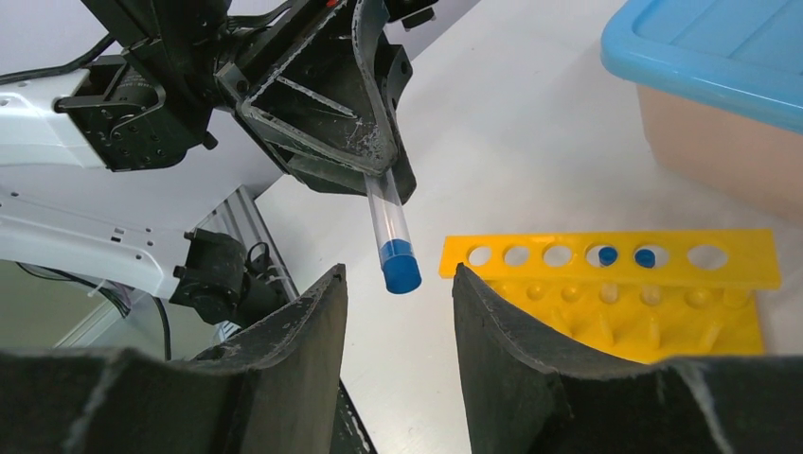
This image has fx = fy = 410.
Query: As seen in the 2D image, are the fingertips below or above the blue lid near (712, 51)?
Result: In the 2D image, the fingertips are below the blue lid near (712, 51).
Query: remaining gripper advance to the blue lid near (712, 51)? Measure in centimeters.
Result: Close to 18.6 centimeters.
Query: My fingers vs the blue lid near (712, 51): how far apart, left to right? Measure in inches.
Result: 8.4 inches to the right, more or less.
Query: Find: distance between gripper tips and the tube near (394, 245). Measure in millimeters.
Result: I estimate 12 millimeters.
